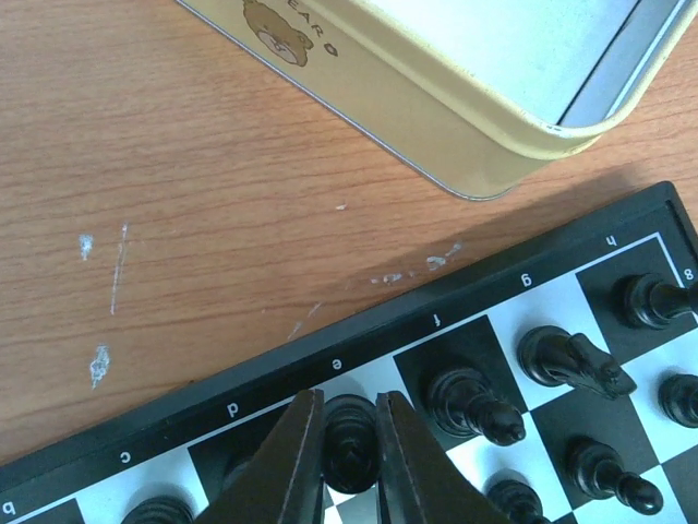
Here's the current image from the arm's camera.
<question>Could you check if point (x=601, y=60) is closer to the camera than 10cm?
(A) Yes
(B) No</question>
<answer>B</answer>
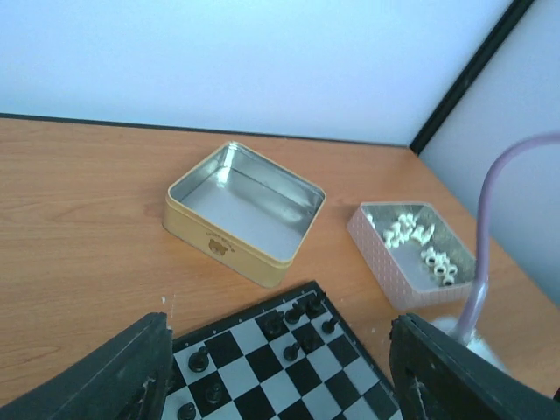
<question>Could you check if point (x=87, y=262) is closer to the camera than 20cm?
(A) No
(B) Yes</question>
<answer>A</answer>
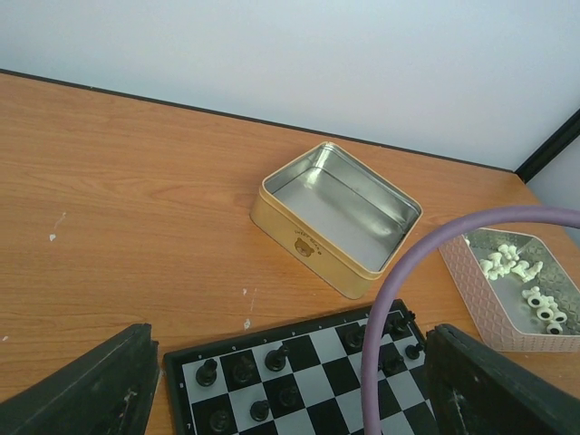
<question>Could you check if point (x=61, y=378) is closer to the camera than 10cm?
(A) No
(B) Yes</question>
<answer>B</answer>
